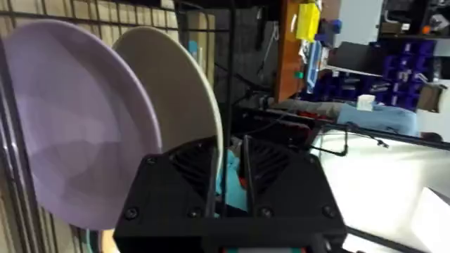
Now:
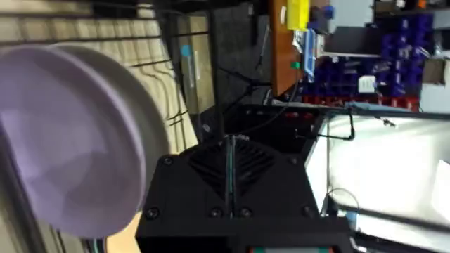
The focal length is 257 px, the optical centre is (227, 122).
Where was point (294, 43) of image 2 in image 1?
[300, 52]
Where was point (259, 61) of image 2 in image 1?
[261, 66]
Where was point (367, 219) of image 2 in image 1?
[349, 237]
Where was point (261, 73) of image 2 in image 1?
[261, 78]
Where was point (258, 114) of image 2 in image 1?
[254, 119]
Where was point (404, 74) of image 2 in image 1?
[401, 97]
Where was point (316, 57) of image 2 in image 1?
[319, 70]
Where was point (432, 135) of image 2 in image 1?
[421, 161]
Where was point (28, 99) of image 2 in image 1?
[43, 76]
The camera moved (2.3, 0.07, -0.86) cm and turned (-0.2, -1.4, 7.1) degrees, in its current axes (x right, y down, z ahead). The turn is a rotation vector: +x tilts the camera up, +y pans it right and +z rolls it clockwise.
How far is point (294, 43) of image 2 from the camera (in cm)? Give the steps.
Match in image 1: (300, 52)
Lens distortion: small
Without the rotation = (300, 52) rotated by (0.2, 1.4, -7.1) degrees = (298, 42)
Shift in x = 298 - 294 = 4 px, too small to triangulate
Depth ≈ 183.2 cm
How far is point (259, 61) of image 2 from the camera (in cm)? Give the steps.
Match in image 1: (261, 66)
Lens distortion: small
Without the rotation = (261, 66) rotated by (0.2, 1.4, -7.1) degrees = (260, 61)
Shift in x = 260 - 259 = 1 px, too small to triangulate
Depth ≈ 449.4 cm
